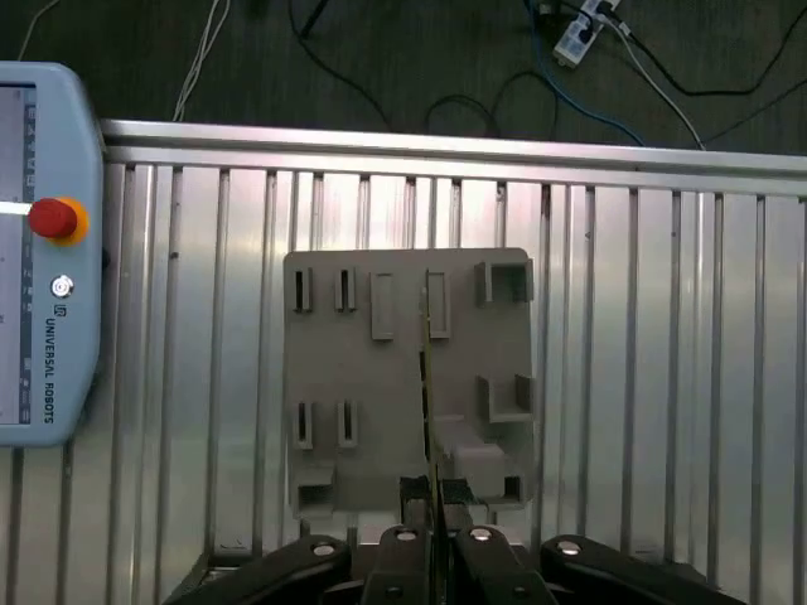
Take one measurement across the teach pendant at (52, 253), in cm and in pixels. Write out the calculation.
True span ≈ 29.0 cm
Edge pixels: (52, 64), (52, 444)
Span in pixels = 444 − 64 = 380 px
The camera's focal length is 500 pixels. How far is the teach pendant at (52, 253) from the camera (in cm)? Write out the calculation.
Depth = focal length × true span / span in pixels = 500 × 29.0 / 380 = 38.2 cm
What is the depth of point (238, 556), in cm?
41.2
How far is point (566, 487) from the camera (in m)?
0.43
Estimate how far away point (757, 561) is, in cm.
43.7
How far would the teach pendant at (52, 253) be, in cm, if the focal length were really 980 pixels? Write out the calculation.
Depth = focal length × true span / span in pixels = 980 × 29.0 / 380 = 74.8 cm
